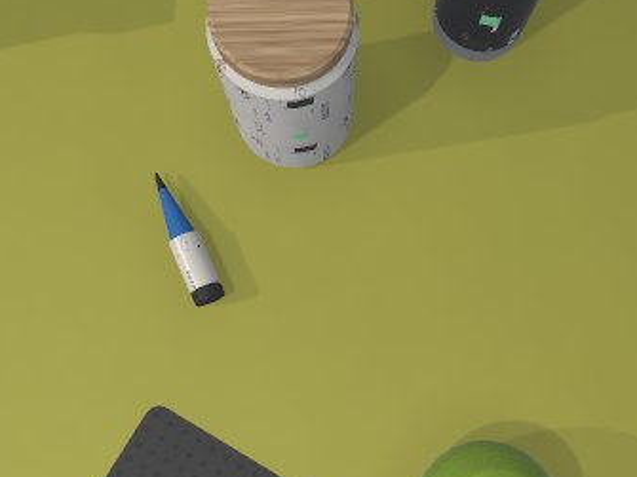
[request] Is the marker located at <189, 251> nearer to the point the photo was taken from than the jar located at <286, 50>? Reply YES or NO.
[reply] NO
[request] Find the real distance, not the image one, between the jar located at <286, 50> and the marker located at <189, 251>. [cm] No need to be exact.
[reply] 15
[request] As seen in the photo, which lies farther from the camera: pixel <229, 116> or pixel <280, 126>?
[reply] pixel <229, 116>
[request] What's the camera's distance to pixel <301, 71>? [cm] No need to be exact.
[reply] 36
